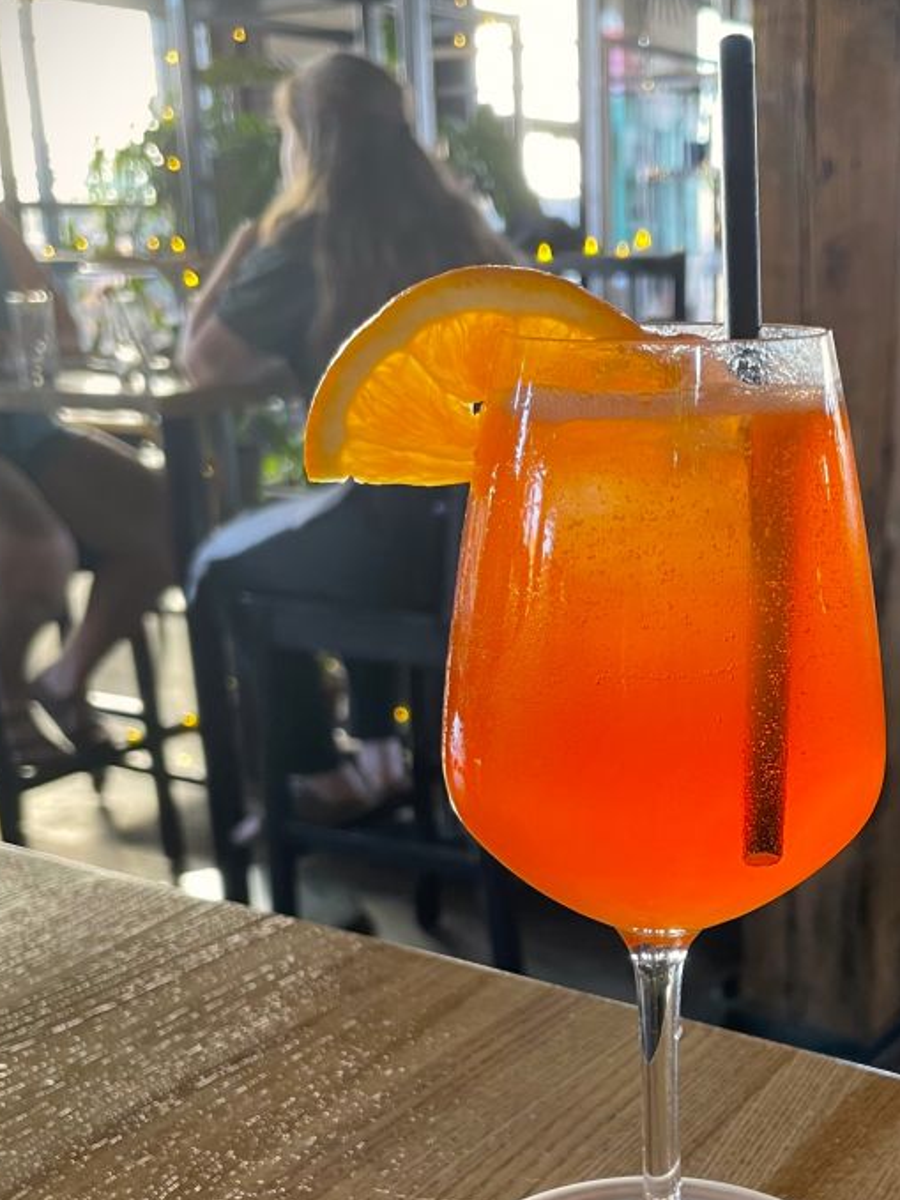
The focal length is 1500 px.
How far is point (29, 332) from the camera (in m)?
2.57
